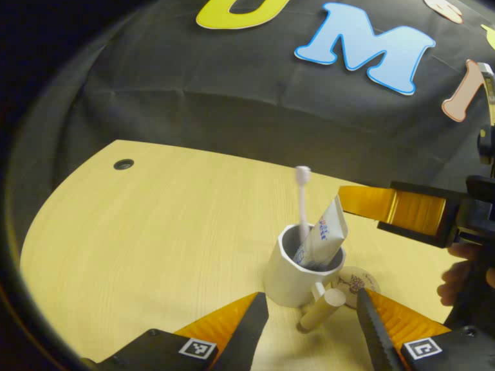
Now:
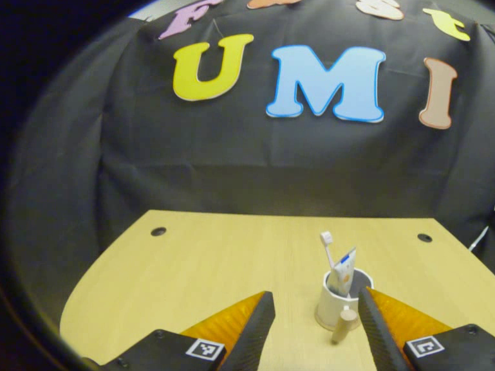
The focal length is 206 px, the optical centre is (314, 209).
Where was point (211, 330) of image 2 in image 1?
on the gripper
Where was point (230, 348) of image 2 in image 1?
on the gripper
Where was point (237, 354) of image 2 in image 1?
on the gripper
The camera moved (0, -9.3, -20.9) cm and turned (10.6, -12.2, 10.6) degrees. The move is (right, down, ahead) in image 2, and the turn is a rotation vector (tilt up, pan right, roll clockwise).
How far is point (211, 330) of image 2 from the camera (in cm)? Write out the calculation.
Match in image 1: it moves with the camera, so can't triangulate
Estimated depth ≈ 8.0 cm
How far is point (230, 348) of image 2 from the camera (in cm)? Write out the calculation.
Match in image 1: it moves with the camera, so can't triangulate
Estimated depth ≈ 6.7 cm
